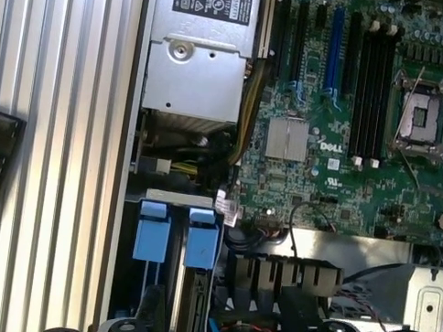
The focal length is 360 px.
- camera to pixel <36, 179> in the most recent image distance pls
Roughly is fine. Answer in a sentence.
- From where the picture was taken, pixel <36, 179> in the most recent image is about 36 centimeters away.
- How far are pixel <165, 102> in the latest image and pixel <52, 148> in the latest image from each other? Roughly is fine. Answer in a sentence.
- As the crow flies, pixel <165, 102> in the latest image to pixel <52, 148> in the latest image is 20 centimeters.
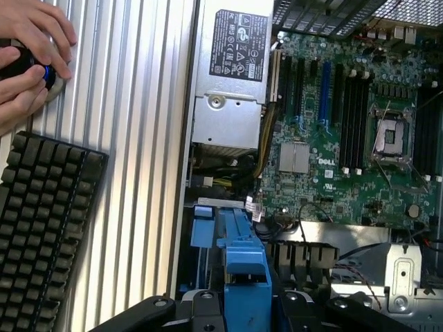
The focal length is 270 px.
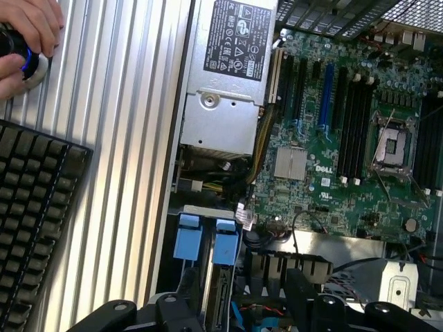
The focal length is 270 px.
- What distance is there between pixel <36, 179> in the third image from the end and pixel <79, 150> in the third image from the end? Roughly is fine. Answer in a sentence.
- In the real scene, pixel <36, 179> in the third image from the end and pixel <79, 150> in the third image from the end are separated by 5 centimeters, point to point.
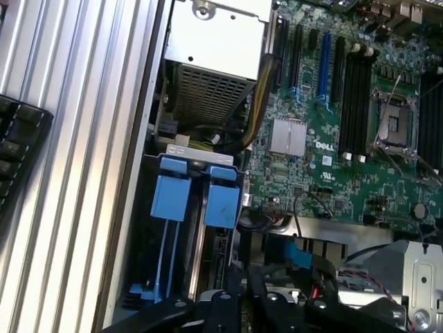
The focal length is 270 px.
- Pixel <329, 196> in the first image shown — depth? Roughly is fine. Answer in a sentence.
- The camera's distance to pixel <329, 196> in the first image shown comes out to 40 centimeters.
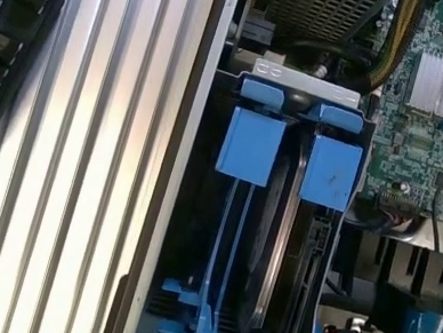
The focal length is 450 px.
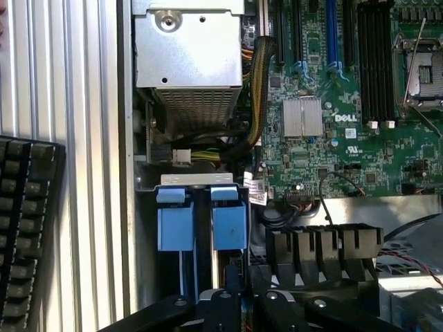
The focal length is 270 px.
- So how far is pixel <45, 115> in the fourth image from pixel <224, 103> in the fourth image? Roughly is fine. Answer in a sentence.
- The real-world distance between pixel <45, 115> in the fourth image and pixel <224, 103> in the fourth image is approximately 20 centimeters.
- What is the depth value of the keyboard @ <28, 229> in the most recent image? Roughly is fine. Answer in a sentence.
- The estimated depth of the keyboard @ <28, 229> in the most recent image from the camera is 28 centimeters.
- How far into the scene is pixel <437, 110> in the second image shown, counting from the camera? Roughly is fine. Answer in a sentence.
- In camera coordinates, pixel <437, 110> in the second image shown has a depth of 43 centimeters.
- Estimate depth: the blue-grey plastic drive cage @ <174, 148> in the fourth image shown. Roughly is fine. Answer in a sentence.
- The camera sees the blue-grey plastic drive cage @ <174, 148> in the fourth image shown at a depth of 17 centimeters.
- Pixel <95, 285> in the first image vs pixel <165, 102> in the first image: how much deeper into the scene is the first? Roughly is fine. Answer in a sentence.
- The additional distance from the camera to pixel <95, 285> in the first image, beyond pixel <165, 102> in the first image, is 15 centimeters.
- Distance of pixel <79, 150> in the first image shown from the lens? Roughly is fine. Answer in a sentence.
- The z-distance from the camera to pixel <79, 150> in the first image shown is 37 centimeters.
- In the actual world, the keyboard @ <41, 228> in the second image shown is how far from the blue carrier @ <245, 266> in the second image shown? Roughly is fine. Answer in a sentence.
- distance from the keyboard @ <41, 228> in the second image shown to the blue carrier @ <245, 266> in the second image shown is roughly 35 centimeters
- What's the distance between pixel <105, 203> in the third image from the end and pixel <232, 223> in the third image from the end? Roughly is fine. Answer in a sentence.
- Between pixel <105, 203> in the third image from the end and pixel <232, 223> in the third image from the end, the distance is 19 centimeters.
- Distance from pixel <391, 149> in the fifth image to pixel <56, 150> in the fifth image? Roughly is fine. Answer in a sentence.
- Going straight from pixel <56, 150> in the fifth image to pixel <391, 149> in the fifth image covers 24 centimeters.
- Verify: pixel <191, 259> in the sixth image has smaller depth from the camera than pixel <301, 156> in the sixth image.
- Yes.
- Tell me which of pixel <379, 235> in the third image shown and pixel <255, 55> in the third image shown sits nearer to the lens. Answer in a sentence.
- Comparing how far pixel <379, 235> in the third image shown and pixel <255, 55> in the third image shown are from the camera, the nearer is pixel <255, 55> in the third image shown.
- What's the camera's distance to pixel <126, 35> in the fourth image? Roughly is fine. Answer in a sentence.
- The estimated depth of pixel <126, 35> in the fourth image from the camera is 33 centimeters.
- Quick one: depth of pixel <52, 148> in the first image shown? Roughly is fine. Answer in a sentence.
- The camera's distance to pixel <52, 148> in the first image shown comes out to 37 centimeters.
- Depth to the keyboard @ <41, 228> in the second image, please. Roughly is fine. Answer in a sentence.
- The keyboard @ <41, 228> in the second image has a depth from the camera of 35 centimeters.
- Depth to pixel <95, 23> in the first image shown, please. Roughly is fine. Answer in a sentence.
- Pixel <95, 23> in the first image shown sits 37 centimeters from the camera.
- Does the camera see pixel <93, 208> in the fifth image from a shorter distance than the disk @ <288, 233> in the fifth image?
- No.
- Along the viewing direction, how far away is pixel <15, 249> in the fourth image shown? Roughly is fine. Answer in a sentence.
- The range from the camera to pixel <15, 249> in the fourth image shown is 29 centimeters.
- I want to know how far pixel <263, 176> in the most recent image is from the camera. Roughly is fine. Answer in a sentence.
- Measured from the camera, pixel <263, 176> in the most recent image is 30 centimeters away.
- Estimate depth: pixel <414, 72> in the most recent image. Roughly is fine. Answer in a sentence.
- Relative to the camera, pixel <414, 72> in the most recent image sits at a depth of 32 centimeters.
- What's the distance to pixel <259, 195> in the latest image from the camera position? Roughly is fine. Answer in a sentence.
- The distance between the lens and pixel <259, 195> in the latest image is 25 centimeters.
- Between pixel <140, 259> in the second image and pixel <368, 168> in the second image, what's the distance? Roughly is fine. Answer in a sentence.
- The actual distance between pixel <140, 259> in the second image and pixel <368, 168> in the second image is close to 37 centimeters.
